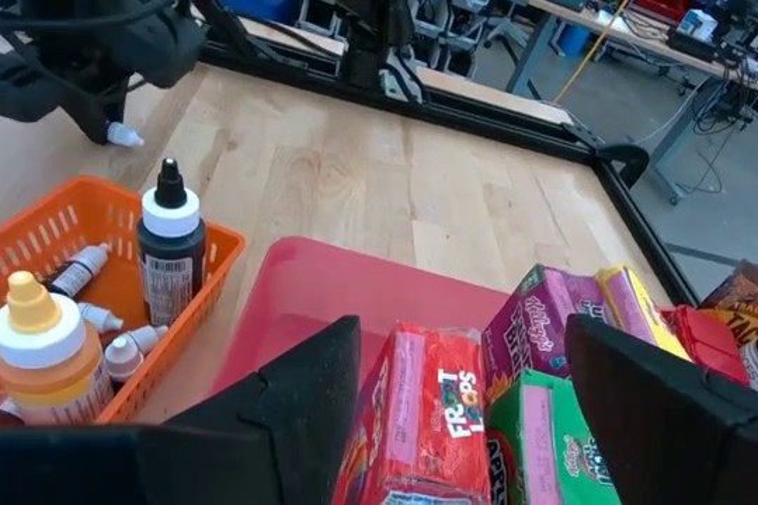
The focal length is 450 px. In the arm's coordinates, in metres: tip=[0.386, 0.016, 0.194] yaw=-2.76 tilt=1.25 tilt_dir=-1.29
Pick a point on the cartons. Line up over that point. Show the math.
Cartons: pixel (449, 413)
Spot straight below the gripper: (385, 468)
Offset right in the image ≈ 0.023 m
Offset up in the image ≈ 0.023 m
Image right, in the arm's axes = (cos(yaw), sin(yaw)) = (cos(-2.76), sin(-2.76)) = (-0.928, -0.372)
Image up, in the arm's axes = (-sin(yaw), cos(yaw)) = (0.372, -0.928)
Move = offset right × image right + offset up × image up = 0.023 × (-0.928, -0.372) + 0.023 × (0.372, -0.928) = (-0.013, -0.030) m
Goal = tip + move = (0.386, 0.016) + (-0.013, -0.030) = (0.373, -0.014) m
Length of the move = √((-0.013)² + (-0.030)²) = 0.033 m
Lined up before the move (within 0.02 m)? 0.033 ≥ 0.02, so no
